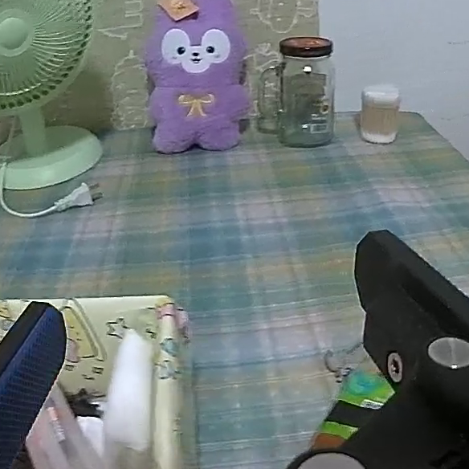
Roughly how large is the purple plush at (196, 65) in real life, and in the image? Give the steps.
True size ≈ 18.1 cm
Opposite edges: (193, 15), (201, 146)
Apparent size = √((201 − 193)² + (146 − 15)²) = 131 px
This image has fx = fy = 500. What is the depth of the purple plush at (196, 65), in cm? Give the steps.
Depth = focal length × true size ÷ apparent size = 500 × 18.1 ÷ 131 = 69.1 cm
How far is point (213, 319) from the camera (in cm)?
39.0
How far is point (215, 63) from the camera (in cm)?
64.7
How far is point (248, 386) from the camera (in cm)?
32.6
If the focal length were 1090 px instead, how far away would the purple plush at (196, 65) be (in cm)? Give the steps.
Depth = focal length × true size ÷ apparent size = 1090 × 18.1 ÷ 131 = 150.6 cm
